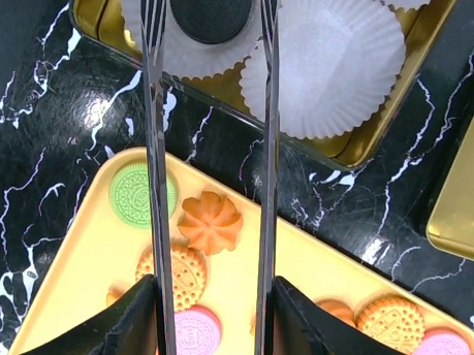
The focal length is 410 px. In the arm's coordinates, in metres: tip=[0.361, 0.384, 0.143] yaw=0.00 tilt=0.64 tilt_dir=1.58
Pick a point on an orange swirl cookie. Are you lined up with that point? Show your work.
Orange swirl cookie: at (391, 319)
Going straight down, the gripper lands at: (216, 221)
Offset right in the picture ≈ 0.122 m
Offset up in the picture ≈ -0.073 m
Picture right, in the arm's axes = (cos(yaw), sin(yaw)) = (cos(0.00), sin(0.00)) = (1.000, 0.000)
Picture up, in the arm's axes = (-sin(yaw), cos(yaw)) = (0.000, 1.000)
Move = offset right × picture right + offset up × picture up = 0.122 × (1.000, 0.000) + (-0.073) × (0.000, 1.000) = (0.122, -0.073) m
Target = tip + move = (0.361, 0.384) + (0.122, -0.073) = (0.483, 0.311) m
Distance to move = √(0.122² + (-0.073)²) = 0.142 m
Lined up (within 0.02 m)? 0.142 ≥ 0.02, so no
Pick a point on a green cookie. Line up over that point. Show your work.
Green cookie: at (129, 185)
Going straight down, the gripper lands at: (216, 221)
Offset right in the picture ≈ -0.055 m
Offset up in the picture ≈ 0.023 m
Picture right, in the arm's axes = (cos(yaw), sin(yaw)) = (cos(0.00), sin(0.00)) = (1.000, 0.000)
Picture up, in the arm's axes = (-sin(yaw), cos(yaw)) = (0.000, 1.000)
Move = offset right × picture right + offset up × picture up = -0.055 × (1.000, 0.000) + 0.023 × (0.000, 1.000) = (-0.055, 0.023) m
Target = tip + move = (0.361, 0.384) + (-0.055, 0.023) = (0.306, 0.407) m
Distance to move = √((-0.055)² + 0.023²) = 0.060 m
Lined up before moving (within 0.02 m)? 0.060 ≥ 0.02, so no
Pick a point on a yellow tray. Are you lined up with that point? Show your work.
Yellow tray: at (97, 257)
Going straight down, the gripper lands at: (216, 221)
Offset right in the picture ≈ -0.082 m
Offset up in the picture ≈ -0.028 m
Picture right, in the arm's axes = (cos(yaw), sin(yaw)) = (cos(0.00), sin(0.00)) = (1.000, 0.000)
Picture up, in the arm's axes = (-sin(yaw), cos(yaw)) = (0.000, 1.000)
Move = offset right × picture right + offset up × picture up = -0.082 × (1.000, 0.000) + (-0.028) × (0.000, 1.000) = (-0.082, -0.028) m
Target = tip + move = (0.361, 0.384) + (-0.082, -0.028) = (0.279, 0.356) m
Distance to move = √((-0.082)² + (-0.028)²) = 0.087 m
Lined up (within 0.02 m)? 0.087 ≥ 0.02, so no
